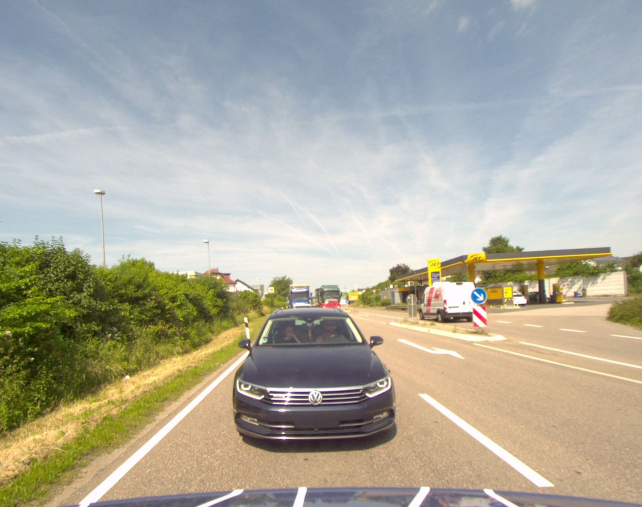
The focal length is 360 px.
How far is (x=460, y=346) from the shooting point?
40.0 feet

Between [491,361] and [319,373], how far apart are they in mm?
7097

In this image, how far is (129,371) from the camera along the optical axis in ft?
31.9

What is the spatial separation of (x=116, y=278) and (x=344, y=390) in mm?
12911

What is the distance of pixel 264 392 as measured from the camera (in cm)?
351

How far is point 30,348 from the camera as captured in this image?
7.20m

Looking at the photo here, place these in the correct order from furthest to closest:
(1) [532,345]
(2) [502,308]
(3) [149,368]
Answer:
(2) [502,308]
(1) [532,345]
(3) [149,368]

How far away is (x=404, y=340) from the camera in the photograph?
47.4ft

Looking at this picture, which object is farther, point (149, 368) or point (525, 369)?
point (149, 368)

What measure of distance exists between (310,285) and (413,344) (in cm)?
3607

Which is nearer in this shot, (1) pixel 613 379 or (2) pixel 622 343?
(1) pixel 613 379

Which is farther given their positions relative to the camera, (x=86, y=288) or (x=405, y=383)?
(x=86, y=288)

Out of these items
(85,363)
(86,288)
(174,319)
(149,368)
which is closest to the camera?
(85,363)

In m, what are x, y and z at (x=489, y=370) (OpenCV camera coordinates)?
(3.80, 2.67, 8.13)

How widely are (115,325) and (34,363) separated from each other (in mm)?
4253

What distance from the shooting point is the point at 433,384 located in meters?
6.97

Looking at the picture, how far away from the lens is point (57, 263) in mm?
10426

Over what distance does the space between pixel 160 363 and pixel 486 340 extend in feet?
37.0

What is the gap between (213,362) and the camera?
982 centimetres

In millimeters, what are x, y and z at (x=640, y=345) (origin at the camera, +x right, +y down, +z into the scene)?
(9904, 2919, 11507)

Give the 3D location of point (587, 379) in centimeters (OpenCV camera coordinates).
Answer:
(523, 250, 712)

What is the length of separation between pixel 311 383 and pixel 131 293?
11967 millimetres

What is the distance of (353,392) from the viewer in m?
3.55
